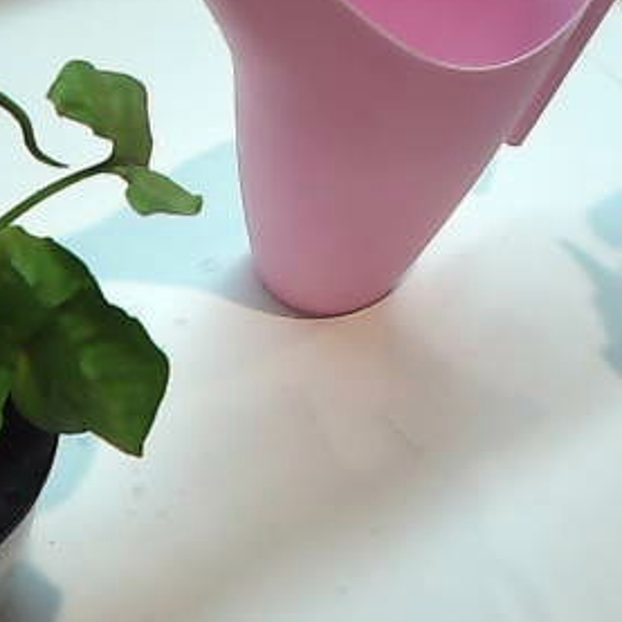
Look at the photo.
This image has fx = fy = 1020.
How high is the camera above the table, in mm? 425 mm.
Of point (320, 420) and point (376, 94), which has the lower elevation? Point (320, 420).
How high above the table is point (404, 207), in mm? 100 mm.
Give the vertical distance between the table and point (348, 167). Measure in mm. 127 mm.
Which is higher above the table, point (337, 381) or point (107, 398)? Point (107, 398).
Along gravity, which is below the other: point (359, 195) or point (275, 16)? Point (359, 195).
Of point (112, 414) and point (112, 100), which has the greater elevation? Point (112, 100).
